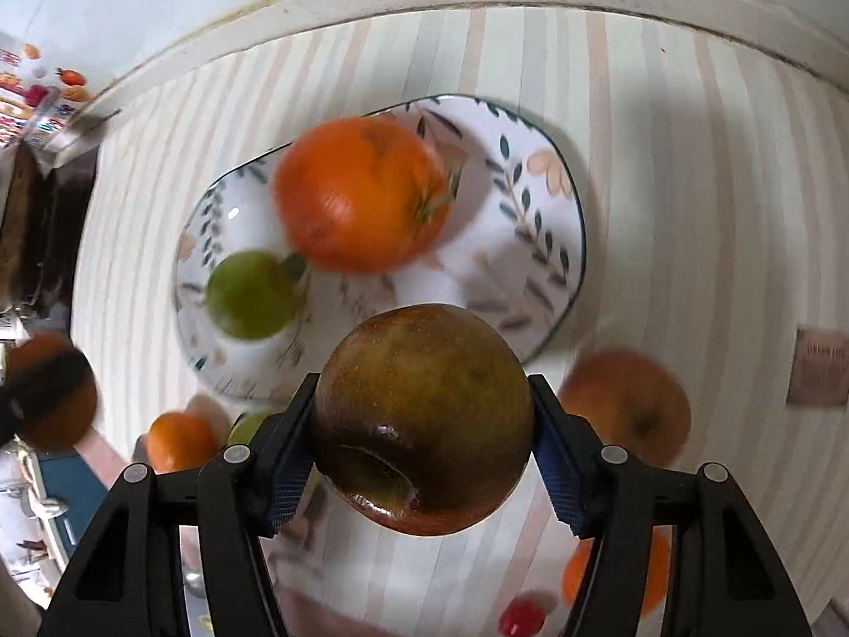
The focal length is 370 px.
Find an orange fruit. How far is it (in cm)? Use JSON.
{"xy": [361, 193], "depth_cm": 14.1}
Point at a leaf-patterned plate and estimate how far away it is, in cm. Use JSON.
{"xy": [538, 214], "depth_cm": 17.7}
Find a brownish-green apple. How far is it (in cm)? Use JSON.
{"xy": [424, 421], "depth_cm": 7.4}
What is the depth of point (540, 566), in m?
0.167
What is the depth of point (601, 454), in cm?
7.4
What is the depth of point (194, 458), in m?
0.212
